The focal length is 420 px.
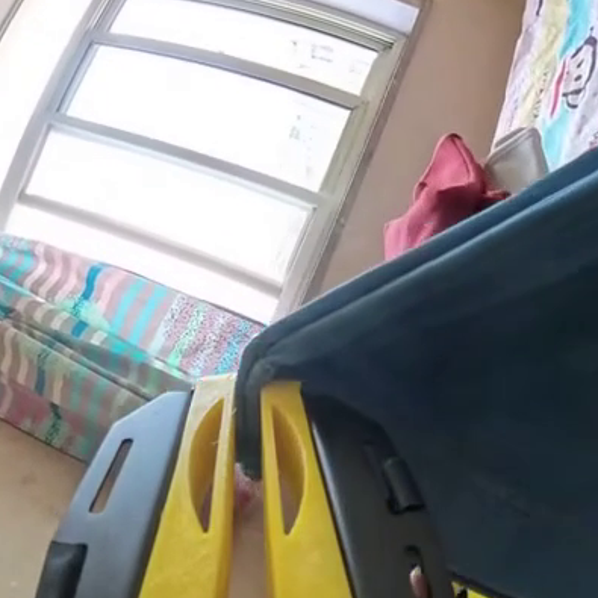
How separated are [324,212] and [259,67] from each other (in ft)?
2.37

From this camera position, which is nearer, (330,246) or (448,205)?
(448,205)

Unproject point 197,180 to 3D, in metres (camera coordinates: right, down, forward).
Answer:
(-0.394, -0.486, 1.674)

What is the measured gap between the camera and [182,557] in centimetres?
6.1

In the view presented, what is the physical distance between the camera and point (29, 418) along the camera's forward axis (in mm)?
1342

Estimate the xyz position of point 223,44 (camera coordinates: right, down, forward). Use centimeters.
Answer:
(-29.2, -114.2, 172.8)

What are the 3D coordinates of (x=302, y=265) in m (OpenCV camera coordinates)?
(0.012, -0.121, 1.549)

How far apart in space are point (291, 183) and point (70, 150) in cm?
97.2

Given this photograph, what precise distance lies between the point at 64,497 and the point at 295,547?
1.38 meters

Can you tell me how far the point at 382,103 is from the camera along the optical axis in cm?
149.6

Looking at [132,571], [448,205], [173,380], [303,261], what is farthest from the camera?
[303,261]

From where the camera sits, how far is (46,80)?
1.69m

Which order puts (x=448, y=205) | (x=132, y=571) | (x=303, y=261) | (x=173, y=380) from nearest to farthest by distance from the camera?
(x=132, y=571) → (x=448, y=205) → (x=173, y=380) → (x=303, y=261)

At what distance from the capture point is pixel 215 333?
4.415ft

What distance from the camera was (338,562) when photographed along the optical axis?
0.207 ft

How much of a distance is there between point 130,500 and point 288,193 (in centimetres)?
164.7

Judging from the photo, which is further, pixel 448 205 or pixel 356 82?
pixel 356 82

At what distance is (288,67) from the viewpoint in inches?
68.42

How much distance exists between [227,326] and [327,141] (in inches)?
34.85

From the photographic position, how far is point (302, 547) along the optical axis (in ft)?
0.21

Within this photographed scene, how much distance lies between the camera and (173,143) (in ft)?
5.49

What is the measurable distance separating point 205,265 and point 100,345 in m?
0.54
